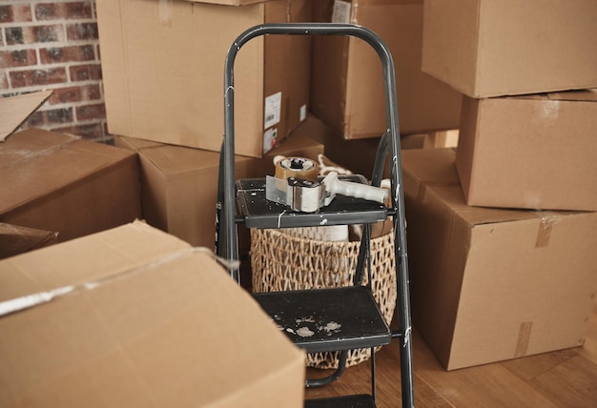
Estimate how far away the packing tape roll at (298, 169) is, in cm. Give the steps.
Opposite edges: (274, 167), (318, 168)
Actual size ~ 9.1 cm
Apparent size = sqrt((318 - 274)**2 + (168 - 167)**2) = 44 px
Focal length ~ 640 px
Depth = focal length * actual size / apparent size = 640 * 9.1 / 44 = 132.4 cm
